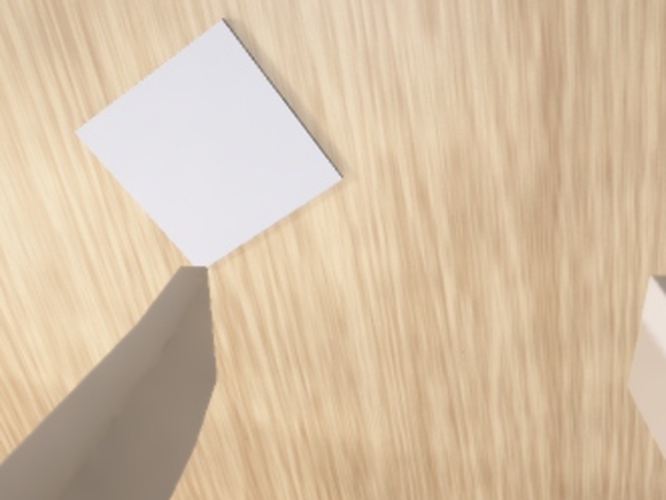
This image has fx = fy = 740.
The displacement from the fingertips to point (63, 111) in the end-effector frame is 10.9 cm left, 0.2 cm up and 12.9 cm forward.
Distance from the fingertips to the tile: 14.0 cm.
Taken left-right from the claw, point (505, 15) is located 3.1 cm right.
In the wrist camera image, pointing straight at point (505, 15) requires the gripper to move up.
